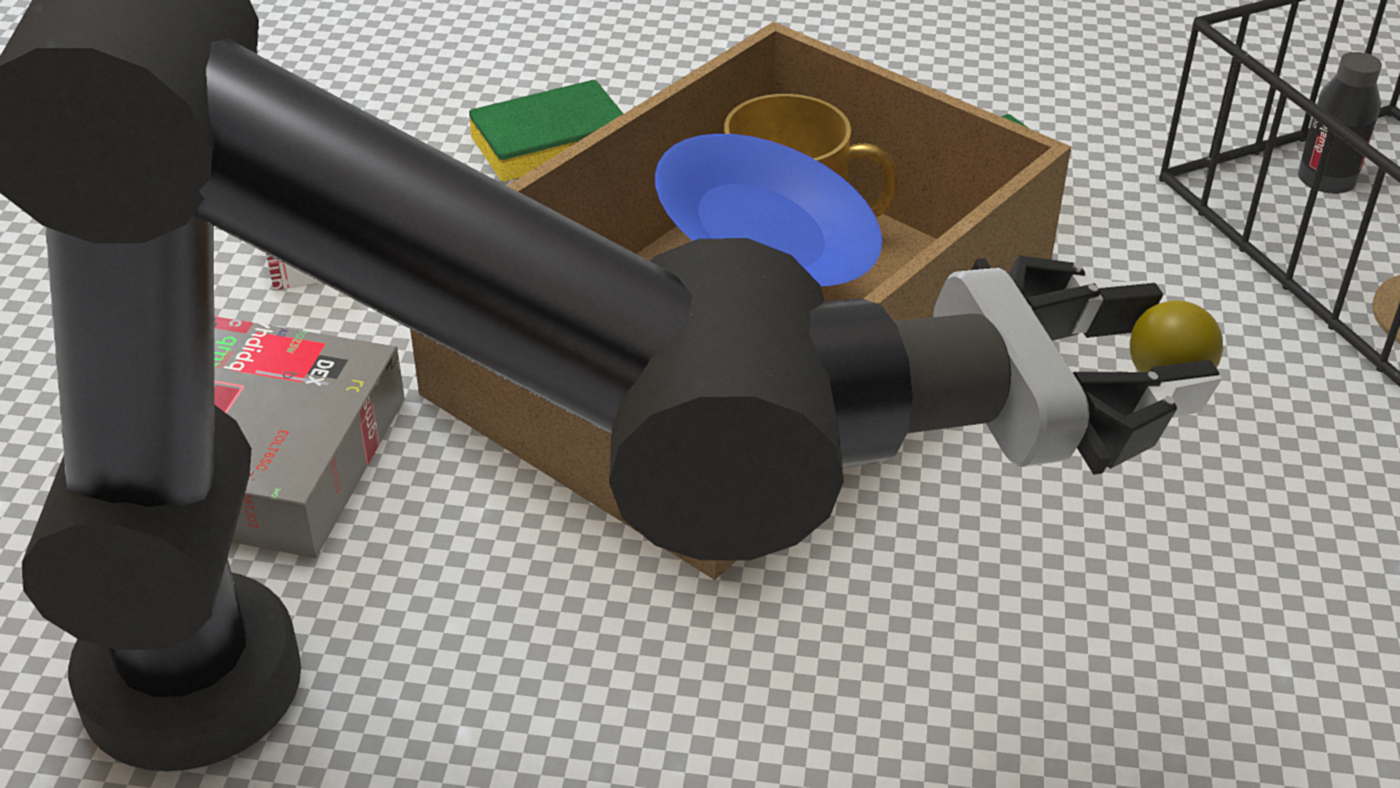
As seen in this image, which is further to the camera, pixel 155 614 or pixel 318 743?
pixel 318 743

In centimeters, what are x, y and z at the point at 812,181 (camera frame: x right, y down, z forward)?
(7.8, -14.7, 119.7)

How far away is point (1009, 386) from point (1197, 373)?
96 millimetres

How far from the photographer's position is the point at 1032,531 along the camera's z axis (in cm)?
108.0

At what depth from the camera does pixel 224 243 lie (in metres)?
1.298

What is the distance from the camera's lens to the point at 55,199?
70.0 centimetres

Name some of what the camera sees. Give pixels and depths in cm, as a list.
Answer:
- ball (1175, 336): 79.9 cm
- sponge (539, 126): 137.1 cm

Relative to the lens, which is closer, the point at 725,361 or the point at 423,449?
the point at 725,361

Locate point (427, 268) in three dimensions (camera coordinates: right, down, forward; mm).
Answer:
(-109, -50, 692)

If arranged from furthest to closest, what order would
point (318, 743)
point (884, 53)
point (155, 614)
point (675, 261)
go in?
point (884, 53) > point (318, 743) > point (155, 614) > point (675, 261)

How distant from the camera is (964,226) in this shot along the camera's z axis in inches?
43.95

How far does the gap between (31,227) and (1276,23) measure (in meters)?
1.068

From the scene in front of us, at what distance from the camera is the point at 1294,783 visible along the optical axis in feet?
3.084

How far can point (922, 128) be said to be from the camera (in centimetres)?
125.4

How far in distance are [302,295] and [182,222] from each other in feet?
1.802

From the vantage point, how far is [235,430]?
0.915m

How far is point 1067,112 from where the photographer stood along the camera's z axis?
143.9 centimetres

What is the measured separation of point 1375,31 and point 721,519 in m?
0.903
